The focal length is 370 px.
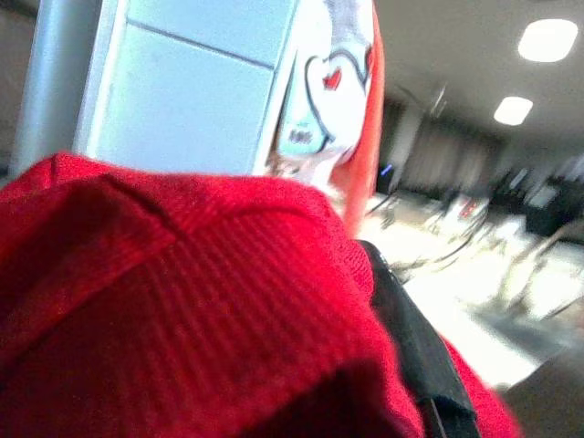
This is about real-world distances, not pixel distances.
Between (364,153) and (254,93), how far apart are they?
0.182m

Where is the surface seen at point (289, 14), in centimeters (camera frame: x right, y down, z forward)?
(-0.5, -16.0, 28.2)

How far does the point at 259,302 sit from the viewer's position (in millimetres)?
53

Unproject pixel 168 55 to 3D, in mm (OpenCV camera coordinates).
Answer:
(-97, -126, 277)

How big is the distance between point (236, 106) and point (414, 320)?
0.858 feet

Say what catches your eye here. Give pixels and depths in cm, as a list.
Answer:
- red cloth [182,311]: 5.1 cm

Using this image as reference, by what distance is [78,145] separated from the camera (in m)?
0.276

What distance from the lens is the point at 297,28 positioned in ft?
0.956

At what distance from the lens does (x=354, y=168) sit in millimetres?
439

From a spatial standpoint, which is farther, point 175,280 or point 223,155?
point 223,155

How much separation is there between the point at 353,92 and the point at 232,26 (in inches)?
5.85

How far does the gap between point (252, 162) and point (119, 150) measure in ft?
0.349

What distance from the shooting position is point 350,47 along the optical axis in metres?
0.357

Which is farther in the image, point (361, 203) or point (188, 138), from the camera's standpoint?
point (361, 203)

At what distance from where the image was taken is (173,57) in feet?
0.914

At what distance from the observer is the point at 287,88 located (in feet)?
1.079

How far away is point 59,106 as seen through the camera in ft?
0.875

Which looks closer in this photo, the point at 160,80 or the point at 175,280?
the point at 175,280
